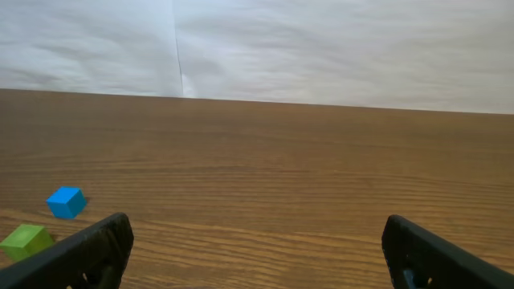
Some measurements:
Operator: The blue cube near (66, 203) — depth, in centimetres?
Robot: about 30.8 cm
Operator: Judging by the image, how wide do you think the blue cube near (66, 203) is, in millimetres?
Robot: about 41 mm
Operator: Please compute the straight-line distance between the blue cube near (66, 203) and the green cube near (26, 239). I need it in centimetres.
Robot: about 5.4 cm
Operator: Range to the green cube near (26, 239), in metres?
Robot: about 0.261 m
